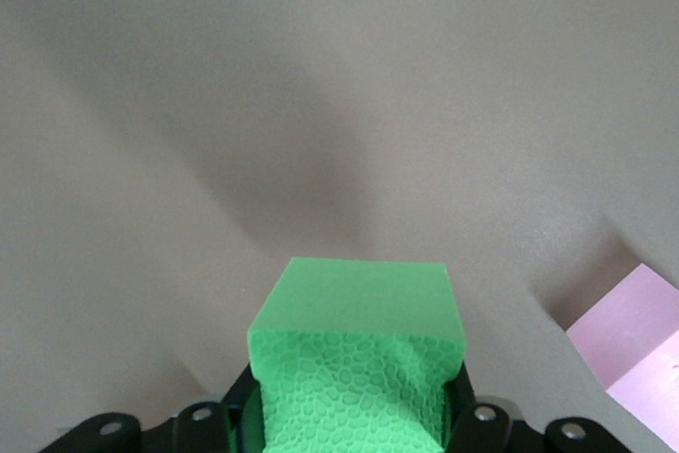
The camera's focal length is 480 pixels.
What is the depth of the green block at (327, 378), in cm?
13.0
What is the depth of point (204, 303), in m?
0.297
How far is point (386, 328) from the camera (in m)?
0.131
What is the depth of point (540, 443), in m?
0.111
